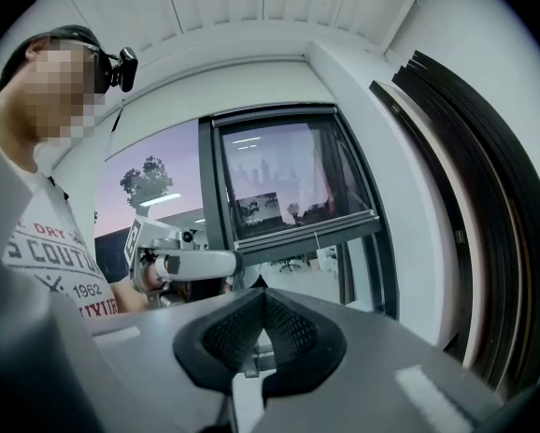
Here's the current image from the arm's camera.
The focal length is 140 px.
In this image, is the surface at (348, 205) over 72 in away from the camera? Write 1 for yes and 0 for no.
Answer: 0
What's the distance from my viewpoint to the surface at (177, 182)? In inches, please.
Answer: Approximately 25.4 in.
Is the surface at (227, 257) farther from the camera than the surface at (226, 106), or is it the other way around?
Answer: The surface at (226, 106).
Of the surface at (277, 127) and the surface at (190, 155), which has the smaller depth?
Answer: The surface at (190, 155).
Judging from the image, how far is the surface at (177, 182) from the surface at (227, 257)? In inches, please.
Answer: Approximately 28.5 in.
How far apart, point to point, are the surface at (277, 127) and the surface at (190, 155)? In inches, please.
Answer: Approximately 21.4 in.
For this image, determine the depth of the surface at (250, 176). In inches, please.
Answer: Approximately 28.8 in.
Judging from the image, how far is the surface at (226, 106) from the surface at (348, 205)? In inches, please.
Answer: Approximately 36.3 in.
